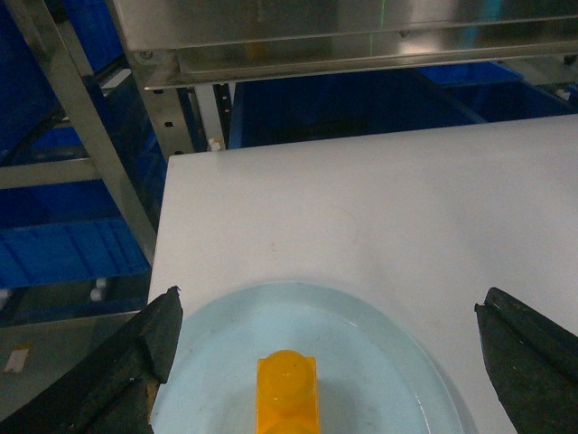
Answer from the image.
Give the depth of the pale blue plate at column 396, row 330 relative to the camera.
23.2 centimeters

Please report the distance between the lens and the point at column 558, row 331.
7.9 centimeters

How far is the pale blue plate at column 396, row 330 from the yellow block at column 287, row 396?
9.5 centimeters

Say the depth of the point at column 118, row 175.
51.0 centimeters

